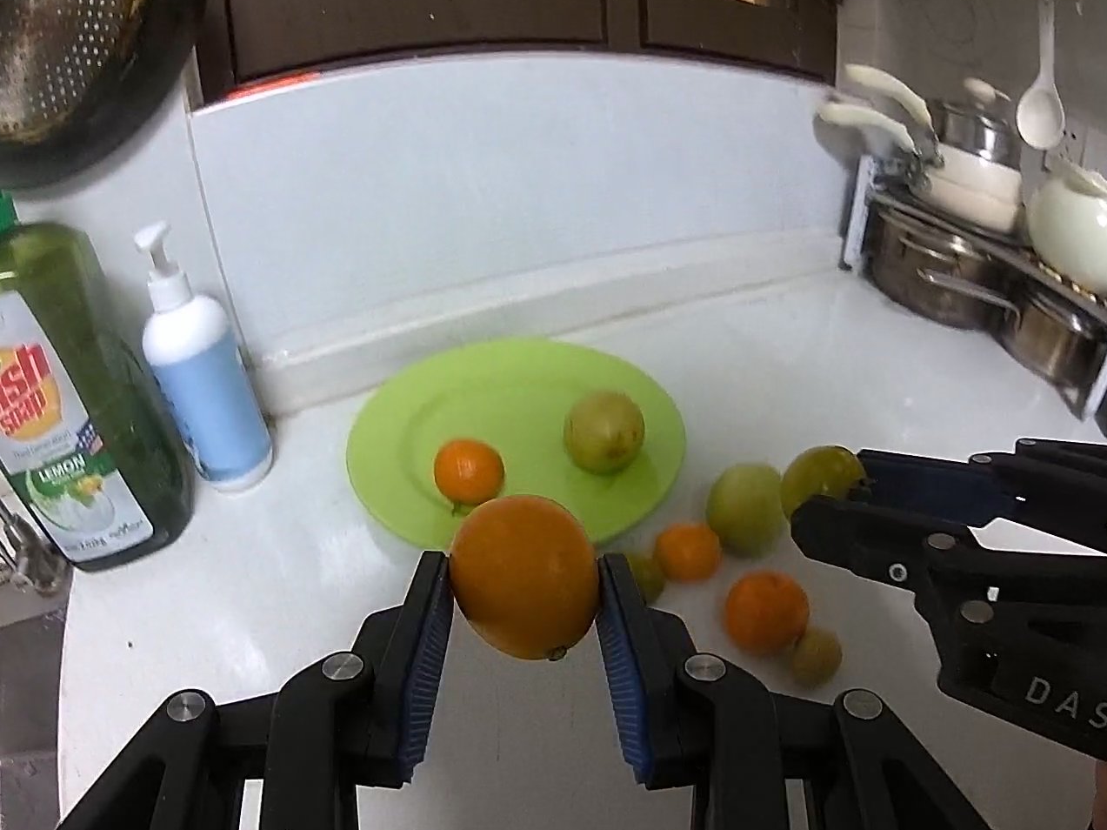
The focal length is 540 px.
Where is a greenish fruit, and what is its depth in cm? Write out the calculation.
Position in the image: (603, 433)
Edges: (604, 391), (604, 475)
Span in pixels = 475 − 391 = 84 px
Physical span ≈ 5.0 cm
Depth = focal length × physical span / span in pixels = 540 × 5.0 / 84 = 32.1 cm
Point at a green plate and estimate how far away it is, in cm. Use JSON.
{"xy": [443, 406], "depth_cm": 39.3}
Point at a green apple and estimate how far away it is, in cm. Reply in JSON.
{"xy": [745, 510], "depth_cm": 26.4}
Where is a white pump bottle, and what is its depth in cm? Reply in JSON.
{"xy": [208, 398], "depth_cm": 28.9}
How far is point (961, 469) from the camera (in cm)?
11.7
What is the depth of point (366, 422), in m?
0.36
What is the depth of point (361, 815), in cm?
17.8
